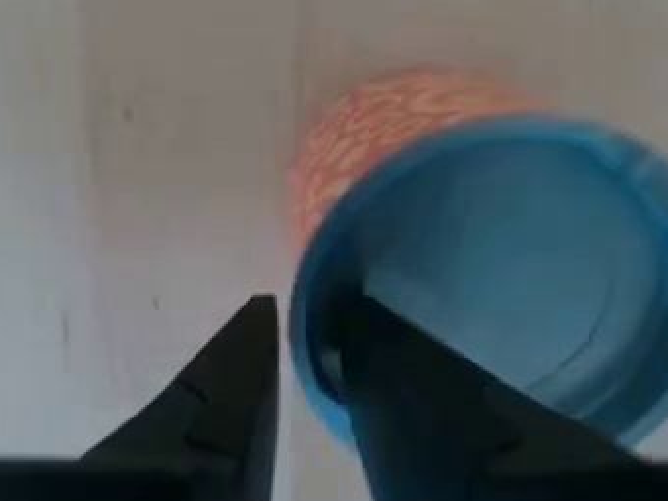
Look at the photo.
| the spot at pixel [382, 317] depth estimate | 9.6 cm |
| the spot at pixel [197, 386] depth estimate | 6.9 cm |
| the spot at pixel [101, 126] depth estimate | 13.3 cm |
